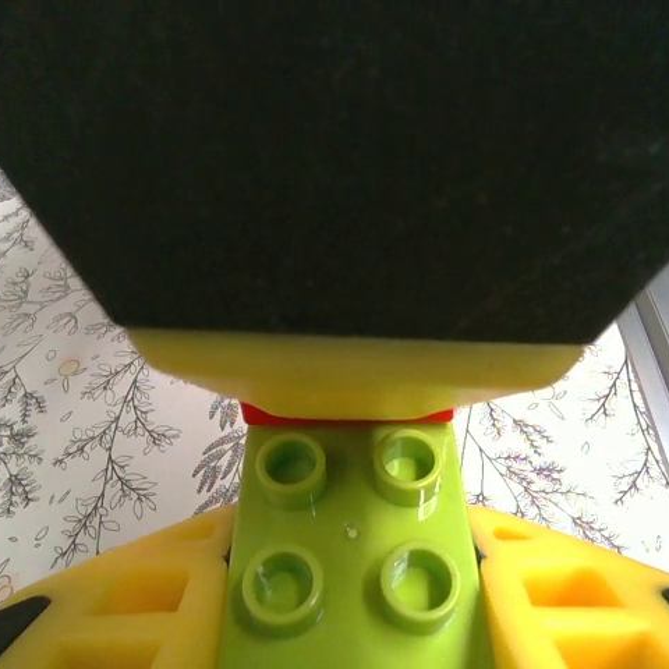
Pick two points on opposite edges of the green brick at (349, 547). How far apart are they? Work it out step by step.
Physical size ≈ 3.1 cm
Edges: (232, 547), (473, 547)
Size in the image = 473 − 232 = 241 px
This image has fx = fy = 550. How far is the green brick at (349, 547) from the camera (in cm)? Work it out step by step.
Depth = focal length × physical size ÷ size in the image = 550 × 3.1 ÷ 241 = 7.1 cm
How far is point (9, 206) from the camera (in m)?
0.34
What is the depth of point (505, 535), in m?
0.08
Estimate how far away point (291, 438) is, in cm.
7.6
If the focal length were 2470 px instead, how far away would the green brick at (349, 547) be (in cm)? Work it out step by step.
Depth = focal length × physical size ÷ size in the image = 2470 × 3.1 ÷ 241 = 31.8 cm
